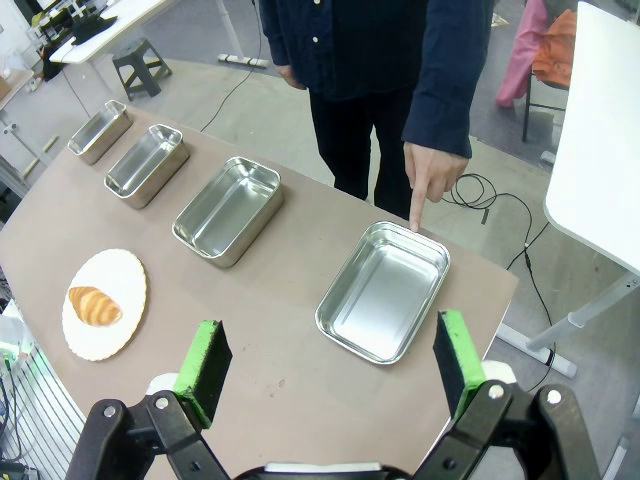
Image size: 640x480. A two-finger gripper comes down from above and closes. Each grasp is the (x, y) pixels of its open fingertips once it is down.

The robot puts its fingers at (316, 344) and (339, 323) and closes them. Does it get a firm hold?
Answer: Yes

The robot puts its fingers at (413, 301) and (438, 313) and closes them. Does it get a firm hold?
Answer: Yes

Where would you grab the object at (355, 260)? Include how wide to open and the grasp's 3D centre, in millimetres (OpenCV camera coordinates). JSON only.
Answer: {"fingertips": [[337, 262], [366, 276]], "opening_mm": 47, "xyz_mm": [45, 33, 517]}

